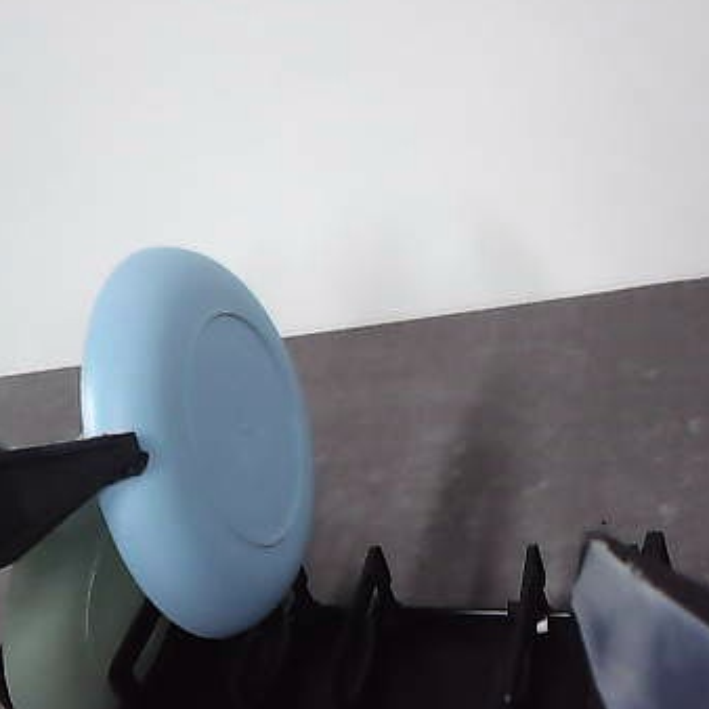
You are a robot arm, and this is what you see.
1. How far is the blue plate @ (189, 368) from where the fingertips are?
30.5 centimeters
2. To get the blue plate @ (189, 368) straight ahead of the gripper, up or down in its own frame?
down
